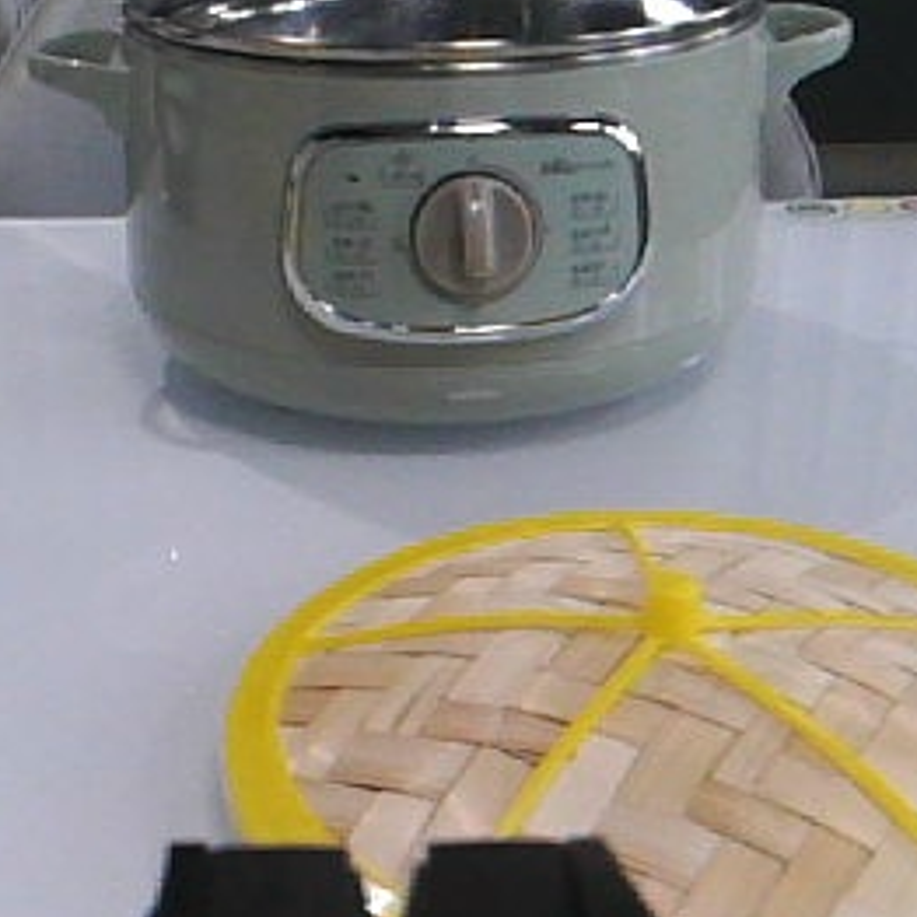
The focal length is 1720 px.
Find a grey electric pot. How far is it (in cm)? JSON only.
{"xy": [453, 166], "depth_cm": 55.1}
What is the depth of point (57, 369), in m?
0.70
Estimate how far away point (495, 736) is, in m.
0.40
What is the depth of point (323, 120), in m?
0.56
